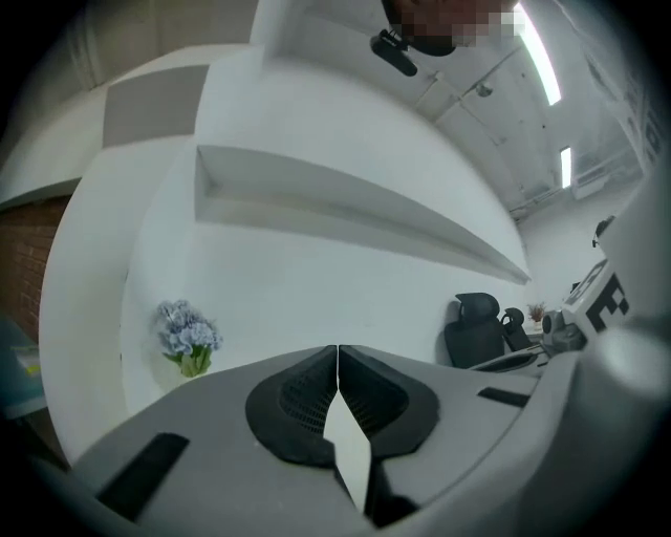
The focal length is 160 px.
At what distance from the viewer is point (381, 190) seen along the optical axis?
497 millimetres

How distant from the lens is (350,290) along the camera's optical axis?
1.712ft

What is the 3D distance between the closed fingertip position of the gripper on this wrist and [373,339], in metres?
0.455

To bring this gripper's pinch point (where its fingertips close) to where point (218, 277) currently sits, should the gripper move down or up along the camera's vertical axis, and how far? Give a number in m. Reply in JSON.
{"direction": "up", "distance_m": 0.026}

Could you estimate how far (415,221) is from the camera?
2.238 ft

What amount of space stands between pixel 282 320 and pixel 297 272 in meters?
0.146

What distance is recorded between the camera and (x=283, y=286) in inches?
17.28

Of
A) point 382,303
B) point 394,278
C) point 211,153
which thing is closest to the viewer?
point 211,153

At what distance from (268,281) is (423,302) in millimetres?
626

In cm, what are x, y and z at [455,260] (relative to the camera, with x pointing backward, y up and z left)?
(-86.1, 4.4, -74.4)

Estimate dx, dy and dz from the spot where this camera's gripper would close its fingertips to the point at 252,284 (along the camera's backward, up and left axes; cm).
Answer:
(-29.5, 0.6, 24.3)

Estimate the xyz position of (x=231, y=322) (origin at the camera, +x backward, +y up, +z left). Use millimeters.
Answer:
(-357, -144, 278)

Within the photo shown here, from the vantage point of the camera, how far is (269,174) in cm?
42.1

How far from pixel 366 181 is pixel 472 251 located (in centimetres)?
107.5

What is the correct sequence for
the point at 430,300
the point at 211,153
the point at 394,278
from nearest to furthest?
the point at 211,153 → the point at 394,278 → the point at 430,300

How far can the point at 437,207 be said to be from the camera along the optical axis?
1.990 feet

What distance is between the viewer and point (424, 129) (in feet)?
3.245

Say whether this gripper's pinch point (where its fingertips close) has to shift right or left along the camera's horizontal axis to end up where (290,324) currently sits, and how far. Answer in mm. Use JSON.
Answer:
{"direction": "left", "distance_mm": 138}

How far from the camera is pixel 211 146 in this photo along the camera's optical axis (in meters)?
0.288

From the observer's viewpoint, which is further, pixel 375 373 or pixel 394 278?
pixel 394 278

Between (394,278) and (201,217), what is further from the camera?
(394,278)

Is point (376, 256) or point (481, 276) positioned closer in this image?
point (376, 256)

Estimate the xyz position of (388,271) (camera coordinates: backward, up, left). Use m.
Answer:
(-0.608, -0.014, -0.202)

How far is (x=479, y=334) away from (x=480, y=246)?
63.0 centimetres

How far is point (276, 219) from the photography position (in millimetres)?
480

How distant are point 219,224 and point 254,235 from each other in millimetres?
114

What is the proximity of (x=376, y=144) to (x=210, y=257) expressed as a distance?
733 mm
